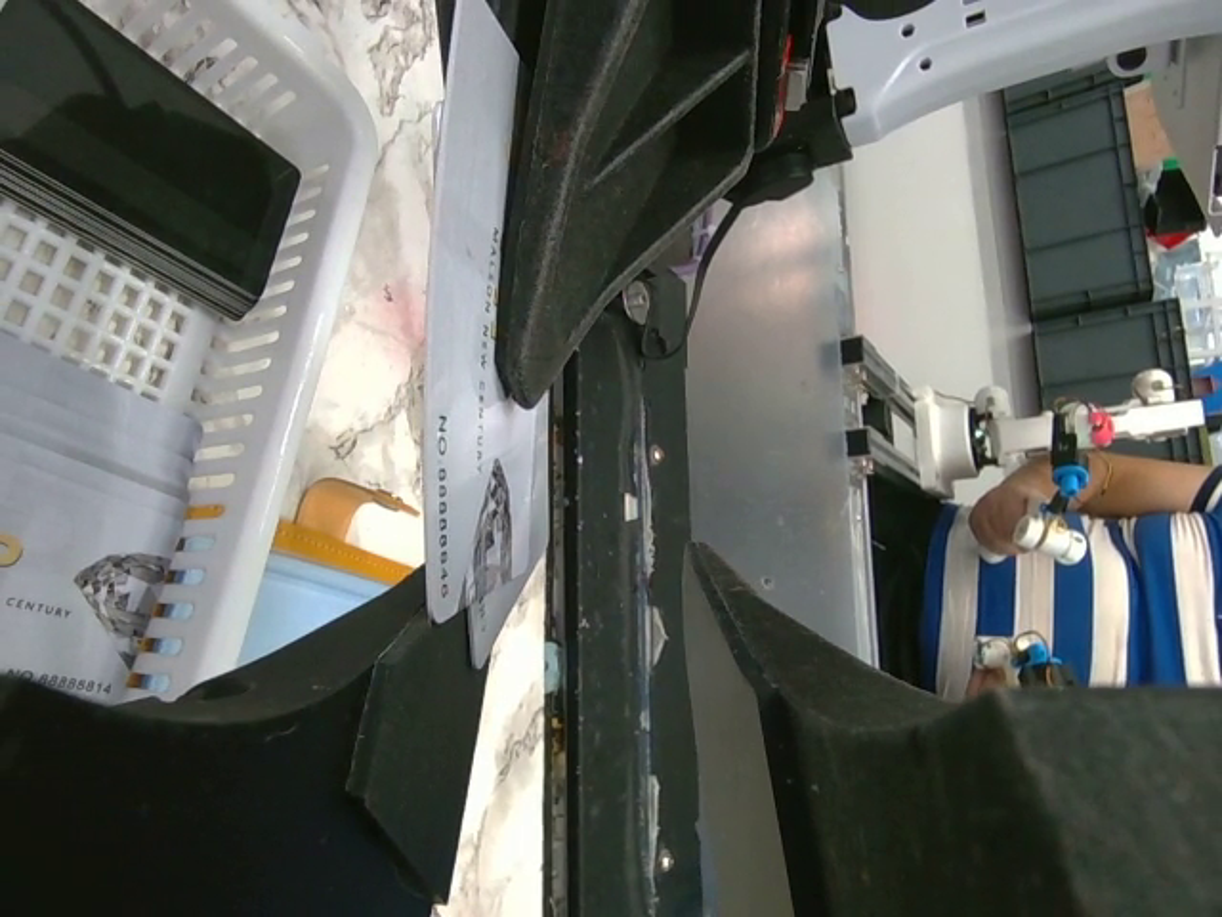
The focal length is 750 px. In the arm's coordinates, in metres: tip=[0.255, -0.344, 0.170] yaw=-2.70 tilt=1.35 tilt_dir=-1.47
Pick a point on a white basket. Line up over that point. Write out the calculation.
White basket: pixel (73, 304)
Where the gripper would land: (218, 606)
Error right in the image ~ -0.052 m
Error up in the image ~ 0.080 m
Image right, in the arm's axes = (cos(yaw), sin(yaw)) = (cos(-2.70), sin(-2.70)) = (-0.904, -0.427)
Image up, in the arm's axes = (-sin(yaw), cos(yaw)) = (0.427, -0.904)
Move = error right * image right + error up * image up = -0.052 * (-0.904, -0.427) + 0.080 * (0.427, -0.904) = (0.081, -0.050) m
Goal = tip + move = (0.255, -0.344) + (0.081, -0.050) = (0.336, -0.394) m
Distance to move = sqrt(0.081**2 + (-0.050)**2) = 0.095 m
Lined up before moving (within 0.02 m)? 0.095 >= 0.02, so no
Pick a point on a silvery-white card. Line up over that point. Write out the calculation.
Silvery-white card: pixel (485, 447)
Where the gripper would land: (218, 606)
Error right in the image ~ -0.034 m (as if seen from straight overhead; perspective puts the point's pixel right of the landing spot)
Error up in the image ~ 0.014 m
Image right, in the arm's axes = (cos(yaw), sin(yaw)) = (cos(-2.70), sin(-2.70)) = (-0.904, -0.427)
Image up, in the arm's axes = (-sin(yaw), cos(yaw)) = (0.427, -0.904)
Move = error right * image right + error up * image up = -0.034 * (-0.904, -0.427) + 0.014 * (0.427, -0.904) = (0.037, 0.002) m
Goal = tip + move = (0.255, -0.344) + (0.037, 0.002) = (0.292, -0.342) m
Distance to move = sqrt(0.037**2 + 0.002**2) = 0.037 m
Lined up before moving (within 0.02 m)? 0.037 >= 0.02, so no
